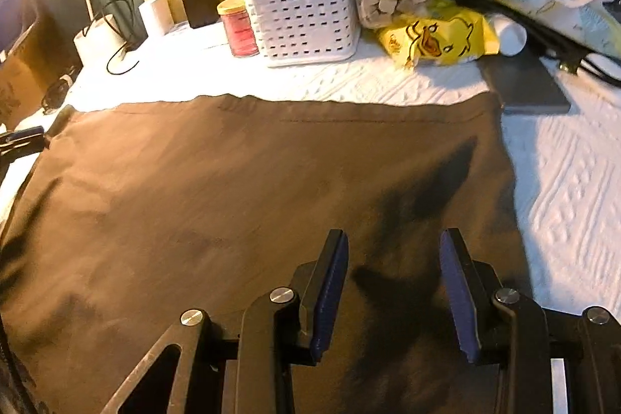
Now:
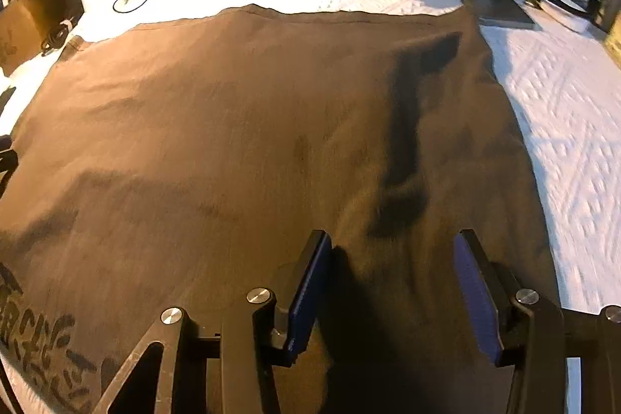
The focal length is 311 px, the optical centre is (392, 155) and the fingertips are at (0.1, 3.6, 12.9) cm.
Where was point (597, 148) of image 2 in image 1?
out of view
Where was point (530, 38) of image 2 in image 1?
[565, 131]
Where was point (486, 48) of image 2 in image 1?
[507, 163]
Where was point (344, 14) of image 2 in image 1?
[333, 106]
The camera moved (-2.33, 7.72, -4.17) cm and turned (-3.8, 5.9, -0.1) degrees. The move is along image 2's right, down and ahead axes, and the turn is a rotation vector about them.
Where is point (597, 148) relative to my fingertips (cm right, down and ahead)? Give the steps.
In image 1: out of view, so can't triangulate
Depth by eye: about 17.5 cm
Right of the camera: about 13.7 cm
Down from the camera: about -0.5 cm
From the fingertips = (right, down, depth) - fingertips = (13.7, -0.5, 17.5) - (0.1, 3.6, 12.9) = (13.6, -4.1, 4.6) cm
Is that point where the fingertips would close? no
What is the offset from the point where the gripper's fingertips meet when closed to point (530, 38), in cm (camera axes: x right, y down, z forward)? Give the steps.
In image 1: (565, 131)
Lens distortion: too large to triangulate
Depth by eye: about 25.6 cm
Right of the camera: about 12.9 cm
Down from the camera: about -10.9 cm
From the fingertips = (right, down, depth) - fingertips = (12.9, -10.9, 25.6) - (0.1, 3.6, 12.9) = (12.8, -14.5, 12.7) cm
Is that point where the fingertips would close? no
